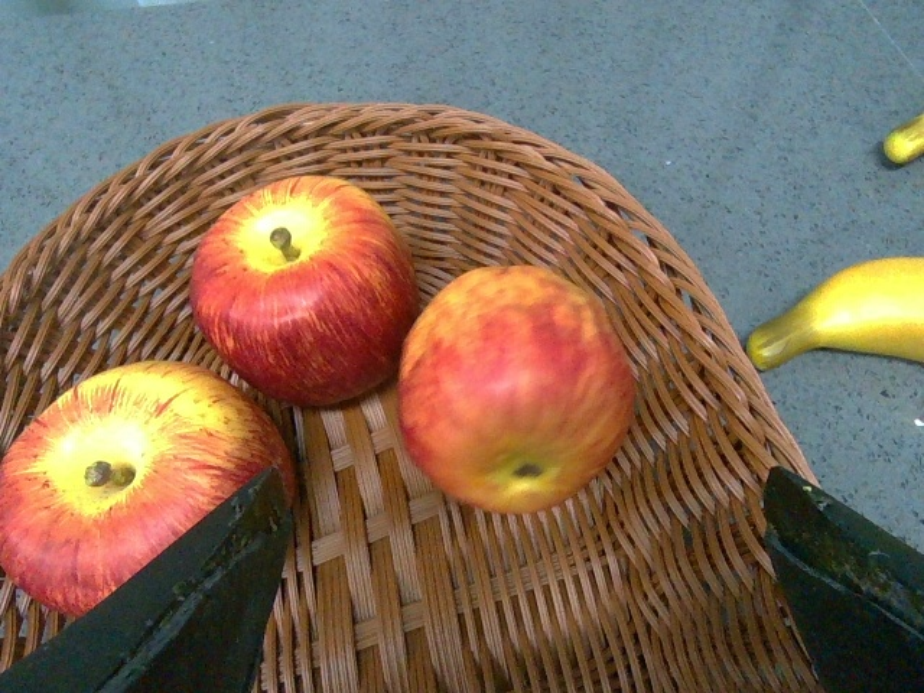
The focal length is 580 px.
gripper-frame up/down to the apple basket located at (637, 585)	down: 8cm
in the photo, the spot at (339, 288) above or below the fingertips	above
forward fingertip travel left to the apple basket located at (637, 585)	4cm
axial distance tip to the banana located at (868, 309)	12cm
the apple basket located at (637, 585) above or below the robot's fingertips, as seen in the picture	below
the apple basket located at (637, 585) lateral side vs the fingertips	right
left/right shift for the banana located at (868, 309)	right: 15cm
